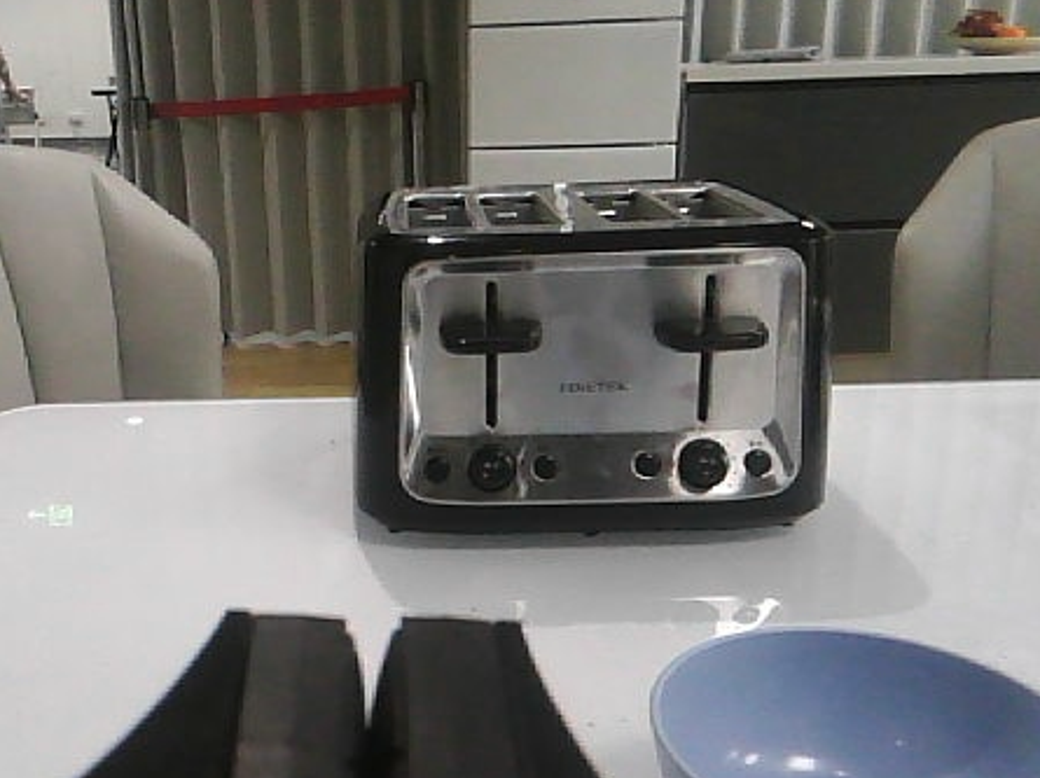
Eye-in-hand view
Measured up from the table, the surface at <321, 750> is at 0.215 m.
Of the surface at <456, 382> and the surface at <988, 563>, the surface at <988, 563> is lower.
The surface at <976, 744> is 0.033 m above the table.
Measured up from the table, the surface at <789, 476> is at 0.040 m.
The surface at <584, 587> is 0.000 m above the table.
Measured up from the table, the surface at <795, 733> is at 0.024 m.
